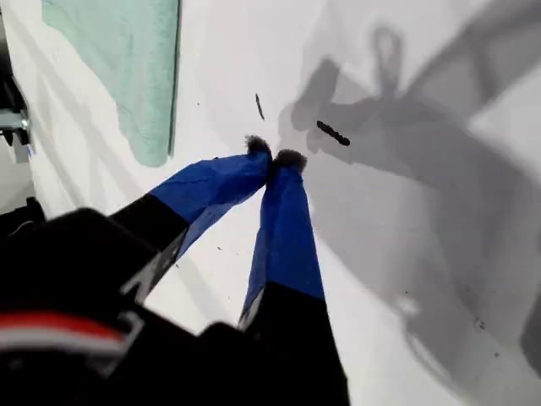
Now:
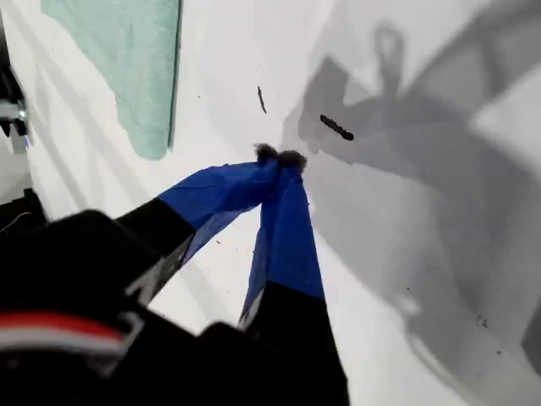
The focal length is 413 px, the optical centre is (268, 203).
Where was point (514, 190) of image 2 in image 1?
[508, 191]
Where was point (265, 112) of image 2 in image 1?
[263, 118]
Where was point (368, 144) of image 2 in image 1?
[366, 144]
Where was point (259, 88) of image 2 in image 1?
[256, 95]
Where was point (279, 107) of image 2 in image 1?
[277, 113]
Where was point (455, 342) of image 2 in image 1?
[454, 343]
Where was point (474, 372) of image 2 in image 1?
[474, 374]
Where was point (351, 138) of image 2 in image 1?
[347, 143]
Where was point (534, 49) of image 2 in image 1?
[525, 52]
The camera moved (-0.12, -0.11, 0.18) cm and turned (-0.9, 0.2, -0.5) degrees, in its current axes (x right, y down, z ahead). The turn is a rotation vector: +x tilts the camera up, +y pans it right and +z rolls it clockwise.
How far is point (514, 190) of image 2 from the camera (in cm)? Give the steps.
Match in image 1: (508, 191)
Lens distortion: small
With the camera's turn undone = (508, 191) rotated by (0.9, -0.2, 0.5) degrees = (506, 187)
Shift in x = 506 - 514 = -8 px, too small to triangulate
Estimated depth ≈ 12.2 cm
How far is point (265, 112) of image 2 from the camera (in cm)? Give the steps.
Match in image 1: (263, 118)
Lens distortion: small
With the camera's turn undone = (263, 118) rotated by (0.9, -0.2, 0.5) degrees = (262, 111)
Shift in x = 262 - 265 = -3 px, too small to triangulate
Estimated depth ≈ 19.8 cm
